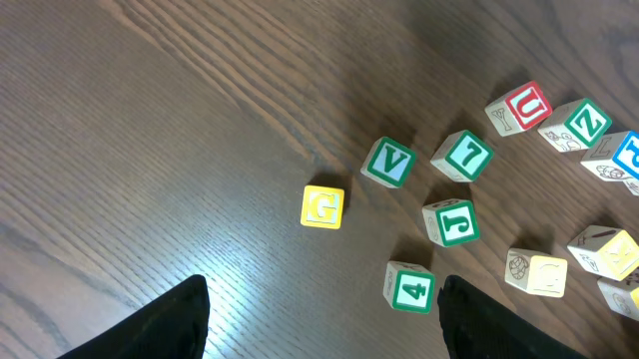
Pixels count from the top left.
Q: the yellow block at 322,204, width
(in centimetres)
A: Probably around 2.9 cm.
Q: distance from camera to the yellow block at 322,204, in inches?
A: Its depth is about 9.6 in.
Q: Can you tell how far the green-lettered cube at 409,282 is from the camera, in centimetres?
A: Approximately 24.6 cm.
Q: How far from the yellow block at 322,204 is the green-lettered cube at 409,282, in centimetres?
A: Somewhere around 8.9 cm.
